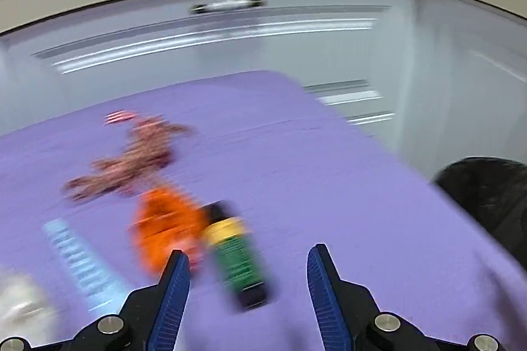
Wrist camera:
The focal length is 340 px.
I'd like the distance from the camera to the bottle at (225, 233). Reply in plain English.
From the viewpoint of this photo, the bottle at (225, 233) is 19.6 centimeters away.

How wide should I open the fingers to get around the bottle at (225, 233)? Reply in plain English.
The true width of the bottle at (225, 233) is 2.0 centimeters.

